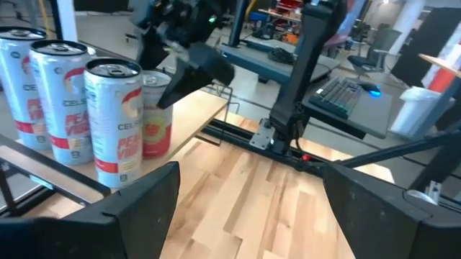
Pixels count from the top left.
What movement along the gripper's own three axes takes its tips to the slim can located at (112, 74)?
left by 13.0 centimetres / up by 3.0 centimetres / forward by 14.0 centimetres
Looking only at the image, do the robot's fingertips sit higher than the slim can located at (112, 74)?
no
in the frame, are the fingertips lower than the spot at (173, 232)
no
